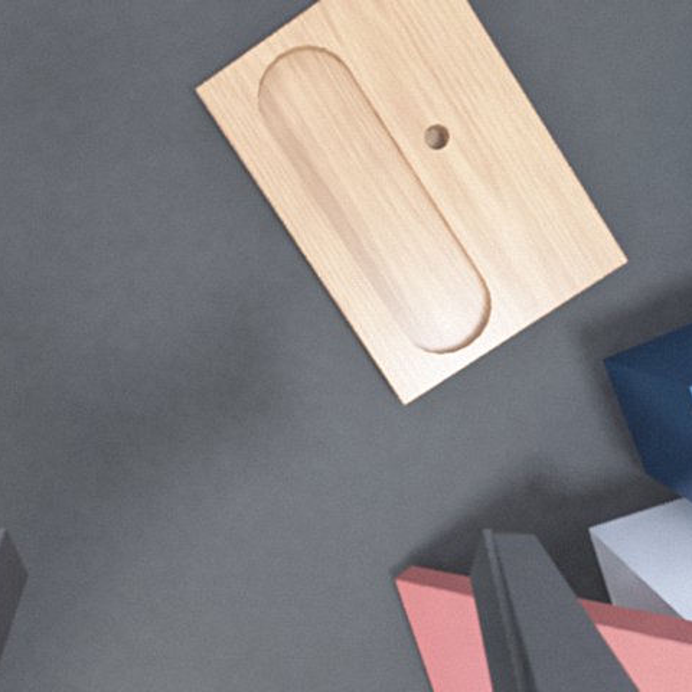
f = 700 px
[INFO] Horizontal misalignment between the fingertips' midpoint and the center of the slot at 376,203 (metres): 0.082 m
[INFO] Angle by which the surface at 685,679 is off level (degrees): 51°
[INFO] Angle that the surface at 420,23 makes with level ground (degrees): 0°
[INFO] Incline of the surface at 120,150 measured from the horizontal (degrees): 0°
